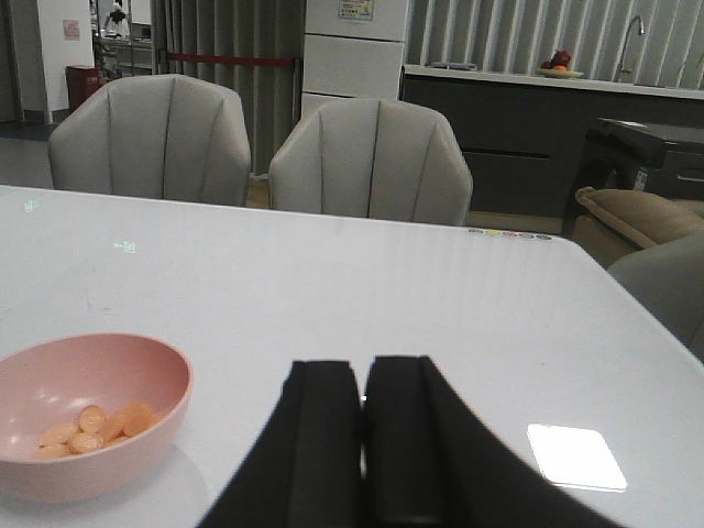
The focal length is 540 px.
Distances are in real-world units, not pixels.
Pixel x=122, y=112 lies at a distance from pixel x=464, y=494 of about 1.4 metres.
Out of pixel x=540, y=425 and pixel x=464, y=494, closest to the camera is pixel x=464, y=494.
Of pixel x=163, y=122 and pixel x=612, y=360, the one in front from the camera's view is pixel x=612, y=360.
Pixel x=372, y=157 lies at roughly 1.3 metres from the camera.
